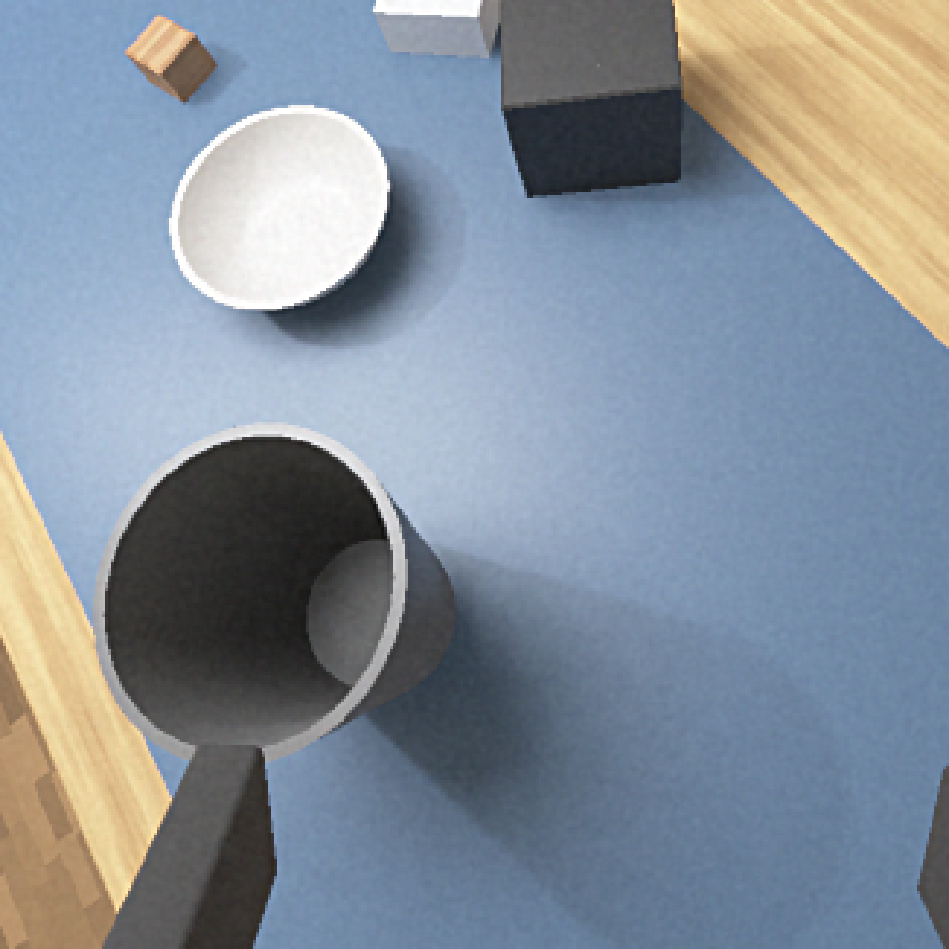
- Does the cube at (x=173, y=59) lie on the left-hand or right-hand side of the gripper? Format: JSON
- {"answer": "left"}
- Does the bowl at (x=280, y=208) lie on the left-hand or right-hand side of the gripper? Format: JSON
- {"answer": "left"}
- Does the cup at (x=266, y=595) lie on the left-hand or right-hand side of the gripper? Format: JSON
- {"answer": "left"}
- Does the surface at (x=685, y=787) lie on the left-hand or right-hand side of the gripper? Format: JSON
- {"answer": "right"}
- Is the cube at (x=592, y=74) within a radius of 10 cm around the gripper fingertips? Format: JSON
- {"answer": false}
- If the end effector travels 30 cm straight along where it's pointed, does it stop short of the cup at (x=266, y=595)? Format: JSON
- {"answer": false}
